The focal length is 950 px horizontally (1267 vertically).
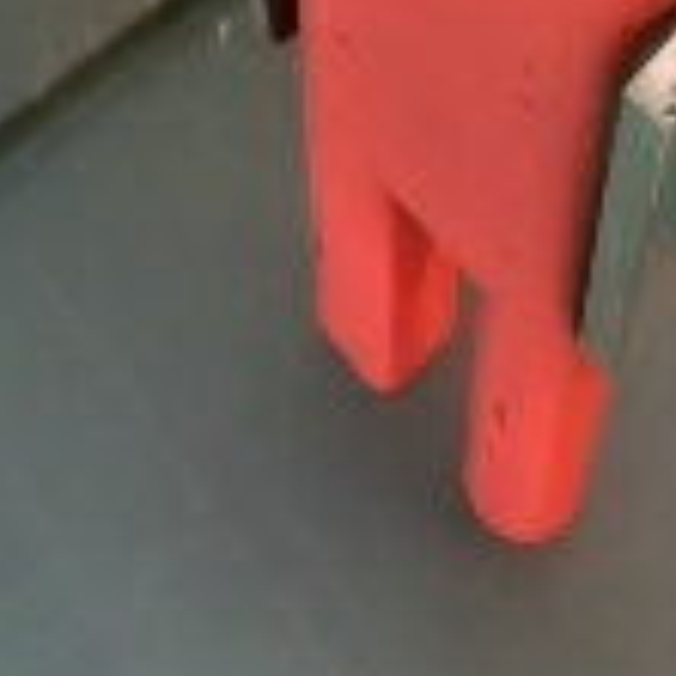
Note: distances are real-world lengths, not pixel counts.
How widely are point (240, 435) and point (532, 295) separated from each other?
0.266ft

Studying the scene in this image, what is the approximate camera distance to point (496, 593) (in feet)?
0.59

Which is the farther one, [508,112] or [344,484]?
[344,484]

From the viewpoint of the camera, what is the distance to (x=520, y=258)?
0.13 meters

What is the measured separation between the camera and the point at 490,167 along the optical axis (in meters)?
0.13

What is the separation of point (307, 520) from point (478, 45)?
3.58 inches

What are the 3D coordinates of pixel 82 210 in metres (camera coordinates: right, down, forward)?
(-0.060, -0.023, 0.228)

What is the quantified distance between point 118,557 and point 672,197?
0.405 feet

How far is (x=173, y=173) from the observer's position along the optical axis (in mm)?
231

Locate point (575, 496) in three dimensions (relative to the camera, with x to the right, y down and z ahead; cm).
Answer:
(4.5, 2.2, 17.6)

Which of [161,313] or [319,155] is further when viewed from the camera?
[161,313]

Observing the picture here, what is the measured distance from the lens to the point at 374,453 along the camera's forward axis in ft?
0.64

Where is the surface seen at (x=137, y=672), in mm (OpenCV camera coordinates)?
(-37, 46, 179)

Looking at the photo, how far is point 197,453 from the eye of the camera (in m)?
0.20

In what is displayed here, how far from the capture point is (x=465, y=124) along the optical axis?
0.426 ft

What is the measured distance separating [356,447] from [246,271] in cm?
4.3

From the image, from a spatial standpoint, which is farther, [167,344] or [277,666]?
[167,344]

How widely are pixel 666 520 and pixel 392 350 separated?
5.9cm

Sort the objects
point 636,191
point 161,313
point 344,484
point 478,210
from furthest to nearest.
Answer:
point 161,313 → point 344,484 → point 478,210 → point 636,191

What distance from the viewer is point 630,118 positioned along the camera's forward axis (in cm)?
10.3

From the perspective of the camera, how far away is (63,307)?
217 mm

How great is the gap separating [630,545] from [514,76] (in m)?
0.09

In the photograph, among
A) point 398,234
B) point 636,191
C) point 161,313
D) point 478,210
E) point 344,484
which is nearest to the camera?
point 636,191
